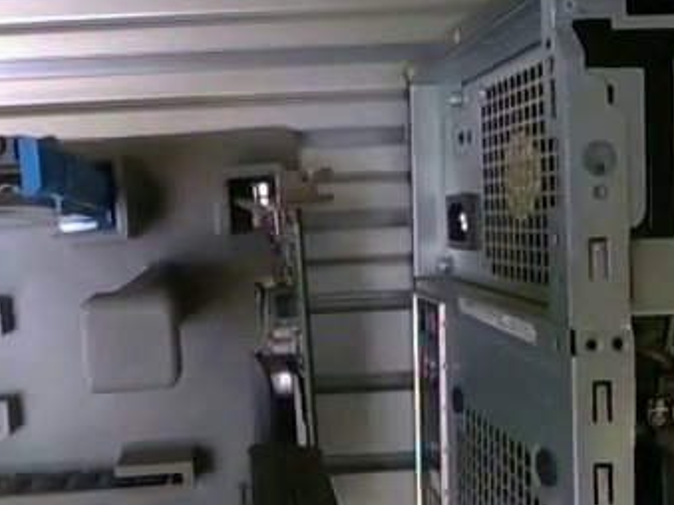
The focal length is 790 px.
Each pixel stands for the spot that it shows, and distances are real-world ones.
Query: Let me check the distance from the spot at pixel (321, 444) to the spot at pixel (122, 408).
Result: ~9.7 centimetres
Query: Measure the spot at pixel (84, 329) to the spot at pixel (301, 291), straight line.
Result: ~9.4 centimetres
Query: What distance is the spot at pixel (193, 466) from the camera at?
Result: ~35.2 centimetres
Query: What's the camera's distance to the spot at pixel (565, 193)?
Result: ~21.8 centimetres
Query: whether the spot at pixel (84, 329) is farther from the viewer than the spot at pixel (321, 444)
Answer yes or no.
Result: no
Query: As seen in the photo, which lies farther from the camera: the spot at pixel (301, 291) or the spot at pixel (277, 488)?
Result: the spot at pixel (301, 291)
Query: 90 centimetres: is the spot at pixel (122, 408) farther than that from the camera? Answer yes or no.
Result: no
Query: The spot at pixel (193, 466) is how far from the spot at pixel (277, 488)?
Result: ~22.3 centimetres
